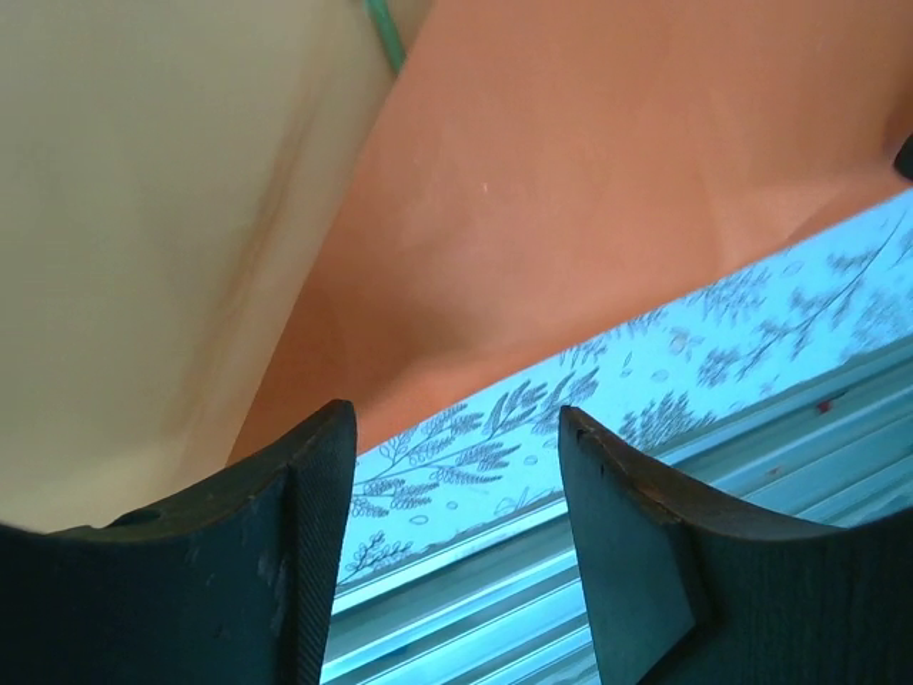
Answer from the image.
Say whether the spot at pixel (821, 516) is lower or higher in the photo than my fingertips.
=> Lower.
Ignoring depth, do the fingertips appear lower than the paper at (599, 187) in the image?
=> Yes.
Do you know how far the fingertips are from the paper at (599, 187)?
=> 0.097 m.
